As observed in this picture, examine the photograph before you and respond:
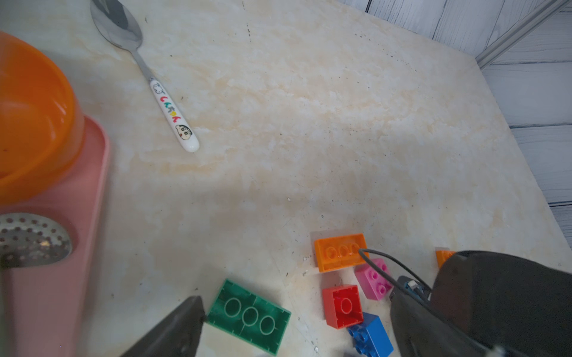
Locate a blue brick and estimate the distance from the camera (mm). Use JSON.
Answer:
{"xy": [371, 335], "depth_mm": 184}

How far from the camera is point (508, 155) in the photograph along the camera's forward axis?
0.488m

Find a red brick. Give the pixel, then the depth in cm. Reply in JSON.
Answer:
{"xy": [341, 306], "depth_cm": 19.8}

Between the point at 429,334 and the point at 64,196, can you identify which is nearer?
the point at 429,334

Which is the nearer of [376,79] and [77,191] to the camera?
[77,191]

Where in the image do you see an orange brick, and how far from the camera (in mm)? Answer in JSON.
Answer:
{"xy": [339, 251], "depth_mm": 215}

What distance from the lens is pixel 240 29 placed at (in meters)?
0.289

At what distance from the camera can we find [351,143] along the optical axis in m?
0.297

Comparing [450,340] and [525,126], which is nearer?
[450,340]

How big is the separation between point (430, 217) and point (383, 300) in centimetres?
15.4

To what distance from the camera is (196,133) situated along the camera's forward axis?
21.4cm

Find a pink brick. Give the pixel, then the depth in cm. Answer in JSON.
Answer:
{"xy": [373, 283], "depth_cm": 21.8}

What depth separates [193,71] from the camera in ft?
0.778

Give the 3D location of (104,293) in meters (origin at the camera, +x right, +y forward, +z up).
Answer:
(-0.142, 0.149, -0.073)

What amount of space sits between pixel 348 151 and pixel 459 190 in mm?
239

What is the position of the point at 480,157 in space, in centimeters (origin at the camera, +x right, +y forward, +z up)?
(40.4, 43.1, 6.6)

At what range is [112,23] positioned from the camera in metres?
0.205

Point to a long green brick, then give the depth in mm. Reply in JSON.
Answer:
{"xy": [249, 315], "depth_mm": 168}

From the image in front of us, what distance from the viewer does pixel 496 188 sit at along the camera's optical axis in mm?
416

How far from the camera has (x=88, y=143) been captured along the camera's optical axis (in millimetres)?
173

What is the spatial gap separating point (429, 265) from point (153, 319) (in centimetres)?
32.1

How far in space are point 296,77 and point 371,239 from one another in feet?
0.789
